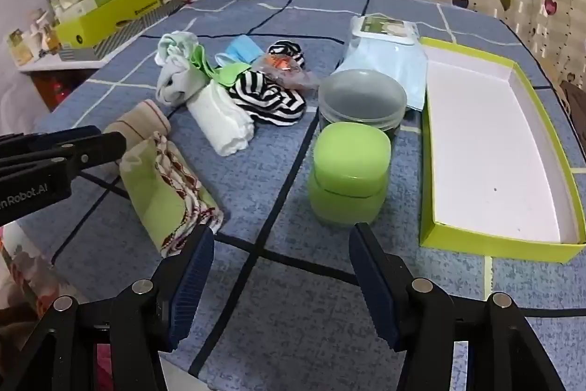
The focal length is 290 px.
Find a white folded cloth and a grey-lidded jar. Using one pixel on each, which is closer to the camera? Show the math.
White folded cloth: at (225, 123), depth ~ 26.5 cm
Grey-lidded jar: at (362, 102), depth ~ 20.9 cm
Depths: 20.9 < 26.5
Closer to the camera: grey-lidded jar
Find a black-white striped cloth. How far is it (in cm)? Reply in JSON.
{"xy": [267, 102], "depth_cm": 26.2}
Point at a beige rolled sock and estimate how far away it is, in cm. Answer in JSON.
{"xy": [141, 120], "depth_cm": 25.6}
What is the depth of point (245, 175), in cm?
24.5
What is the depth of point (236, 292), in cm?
17.4
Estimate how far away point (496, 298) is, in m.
0.060
